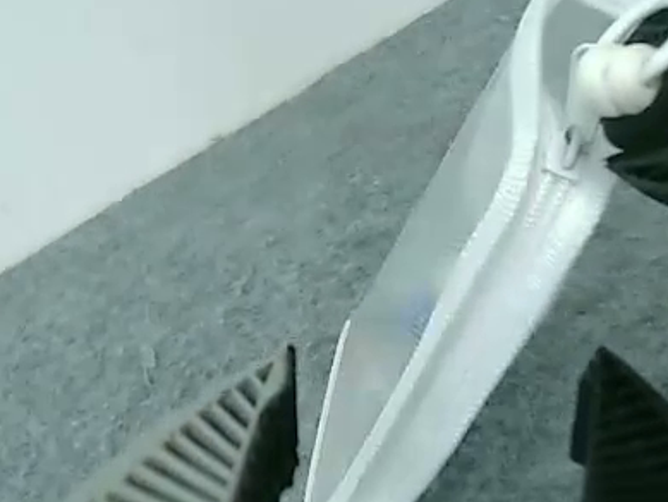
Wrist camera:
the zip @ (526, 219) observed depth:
16 cm
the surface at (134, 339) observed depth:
41 cm
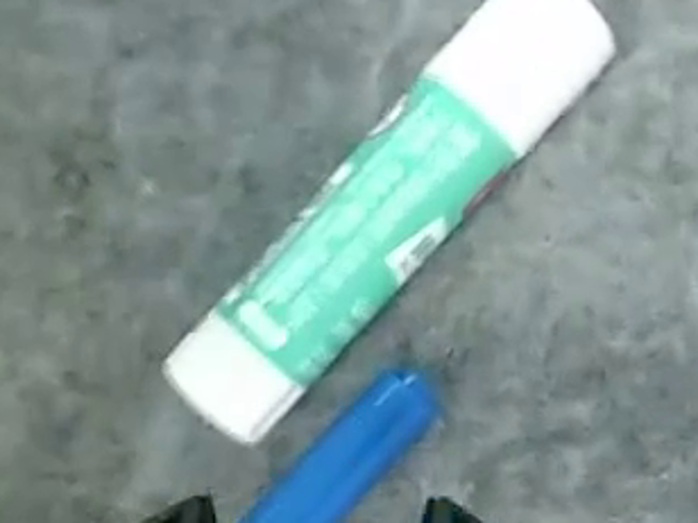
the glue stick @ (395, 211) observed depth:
15 cm
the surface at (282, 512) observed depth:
15 cm
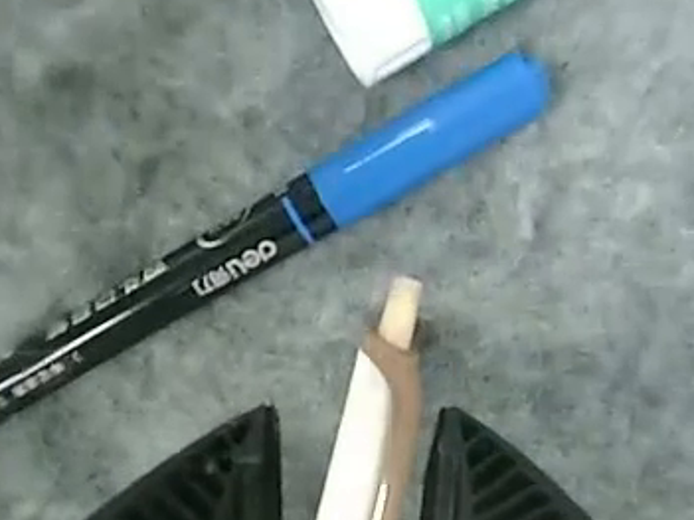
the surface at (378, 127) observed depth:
15 cm
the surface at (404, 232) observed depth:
15 cm
